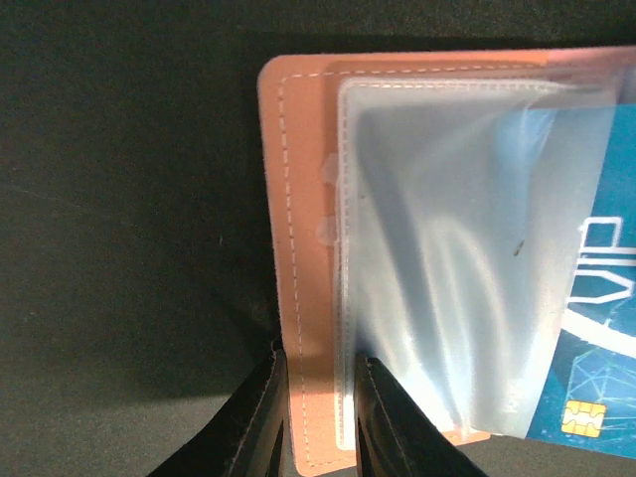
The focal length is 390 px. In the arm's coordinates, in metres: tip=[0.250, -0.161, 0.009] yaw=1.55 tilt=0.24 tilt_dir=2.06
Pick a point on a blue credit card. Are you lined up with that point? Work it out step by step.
Blue credit card: pixel (586, 298)
Going straight down, the gripper lands at: (321, 376)
Gap right in the picture ≈ 0.064 m
Gap up in the picture ≈ 0.019 m
Picture right, in the arm's axes = (cos(yaw), sin(yaw)) = (cos(1.55), sin(1.55)) = (0.021, 1.000)
Picture up, in the arm's axes = (-sin(yaw), cos(yaw)) = (-1.000, 0.021)
Move = gap right × picture right + gap up × picture up = 0.064 × (0.021, 1.000) + 0.019 × (-1.000, 0.021) = (-0.018, 0.064) m
Goal = tip + move = (0.250, -0.161) + (-0.018, 0.064) = (0.232, -0.097) m
Length of the move = √((-0.018)² + 0.064²) = 0.066 m
Lined up (within 0.02 m)? 0.066 ≥ 0.02, so no
